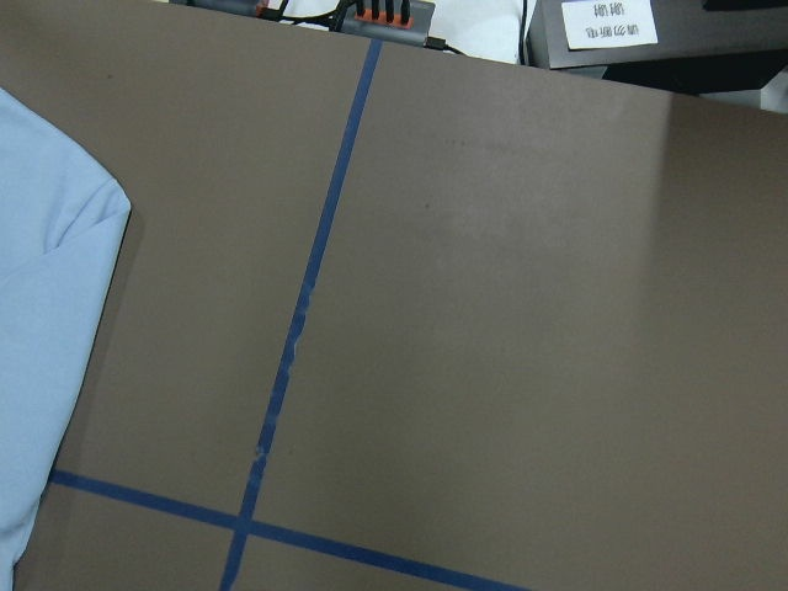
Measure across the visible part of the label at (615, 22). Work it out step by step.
Actual size: about 7.9 cm
Endpoints: (565, 25), (652, 21)
Size in the image = sqrt((652 - 565)^2 + (25 - 21)^2) = 87 px
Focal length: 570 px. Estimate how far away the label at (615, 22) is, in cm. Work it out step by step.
Depth = focal length * actual size / size in the image = 570 * 7.9 / 87 = 51.8 cm
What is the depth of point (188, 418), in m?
0.426
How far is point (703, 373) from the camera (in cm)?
41.8
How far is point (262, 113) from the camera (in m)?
0.474
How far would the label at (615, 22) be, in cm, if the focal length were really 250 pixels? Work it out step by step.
Depth = focal length * actual size / size in the image = 250 * 7.9 / 87 = 22.7 cm
